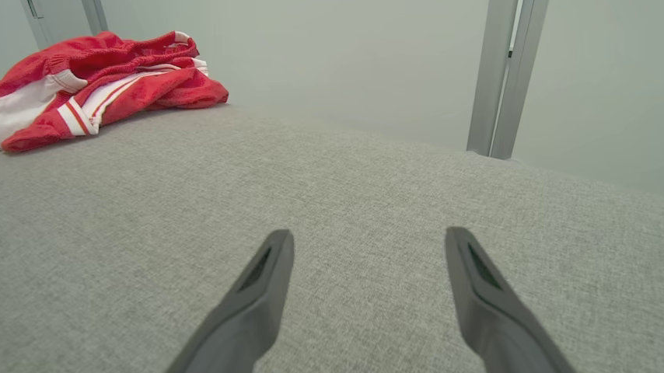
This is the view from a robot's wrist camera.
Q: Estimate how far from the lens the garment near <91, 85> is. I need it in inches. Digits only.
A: 14.5
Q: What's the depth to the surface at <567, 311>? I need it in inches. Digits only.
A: 5.7
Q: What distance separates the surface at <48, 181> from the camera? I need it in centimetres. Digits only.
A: 27.1
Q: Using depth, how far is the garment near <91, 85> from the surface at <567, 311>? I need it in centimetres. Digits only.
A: 41.3
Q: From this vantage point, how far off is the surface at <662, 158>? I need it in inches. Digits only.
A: 18.5
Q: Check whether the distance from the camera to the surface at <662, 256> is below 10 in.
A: Yes.
